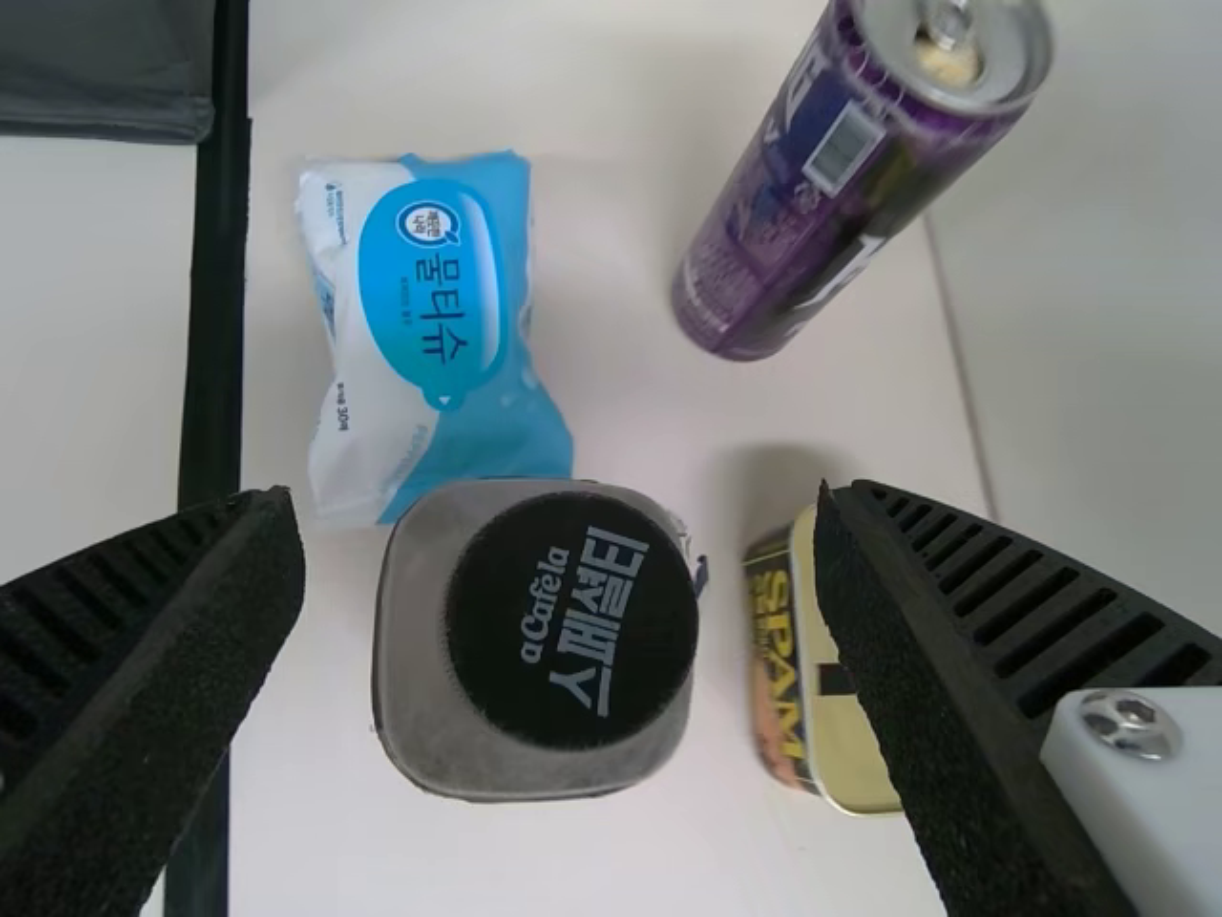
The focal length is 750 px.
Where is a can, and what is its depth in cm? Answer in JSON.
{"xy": [902, 90], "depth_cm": 17.9}
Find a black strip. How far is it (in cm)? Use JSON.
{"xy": [210, 457], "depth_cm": 26.4}
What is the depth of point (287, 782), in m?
0.242
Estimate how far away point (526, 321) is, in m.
0.252
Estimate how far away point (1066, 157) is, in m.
0.292
